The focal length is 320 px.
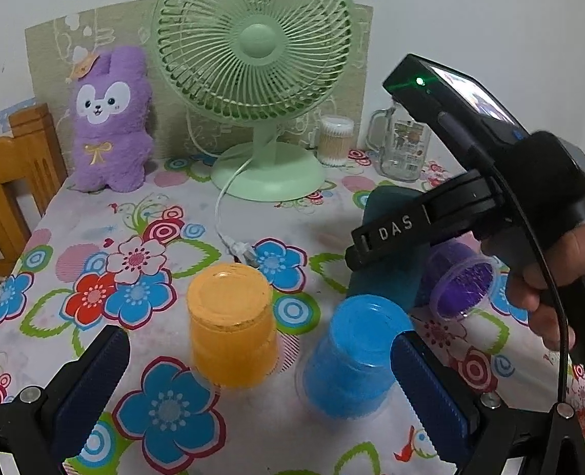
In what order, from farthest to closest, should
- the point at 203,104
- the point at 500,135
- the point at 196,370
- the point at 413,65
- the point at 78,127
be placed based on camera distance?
1. the point at 78,127
2. the point at 203,104
3. the point at 196,370
4. the point at 413,65
5. the point at 500,135

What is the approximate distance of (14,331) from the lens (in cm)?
21.1

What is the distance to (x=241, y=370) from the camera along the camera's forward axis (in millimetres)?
197

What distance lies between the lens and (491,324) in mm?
276

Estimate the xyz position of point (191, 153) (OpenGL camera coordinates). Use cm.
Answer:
(-17.7, 14.9, -52.6)

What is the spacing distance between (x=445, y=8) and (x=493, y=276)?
1.765 ft

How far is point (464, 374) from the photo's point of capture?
0.233m

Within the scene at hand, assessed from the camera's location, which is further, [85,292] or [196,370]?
[85,292]

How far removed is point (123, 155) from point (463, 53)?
2.243ft

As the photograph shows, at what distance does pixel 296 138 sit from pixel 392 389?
0.456 metres

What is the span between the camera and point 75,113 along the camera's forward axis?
1.177ft

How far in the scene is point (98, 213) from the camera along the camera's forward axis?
0.373 meters

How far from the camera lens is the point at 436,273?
26.9 cm

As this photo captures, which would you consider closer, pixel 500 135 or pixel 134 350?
pixel 500 135

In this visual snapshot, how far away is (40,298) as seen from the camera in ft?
0.816

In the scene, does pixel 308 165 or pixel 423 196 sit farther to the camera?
pixel 308 165

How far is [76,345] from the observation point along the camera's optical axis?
0.718ft

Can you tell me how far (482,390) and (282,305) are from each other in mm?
205

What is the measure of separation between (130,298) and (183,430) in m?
0.143

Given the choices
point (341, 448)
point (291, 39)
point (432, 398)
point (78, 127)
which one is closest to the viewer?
point (432, 398)

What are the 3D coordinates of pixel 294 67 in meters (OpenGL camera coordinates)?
(0.005, 0.171, -0.285)

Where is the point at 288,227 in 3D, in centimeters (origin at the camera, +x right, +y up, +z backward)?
(-0.4, 1.2, -37.7)

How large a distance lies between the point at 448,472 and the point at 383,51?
0.609 meters
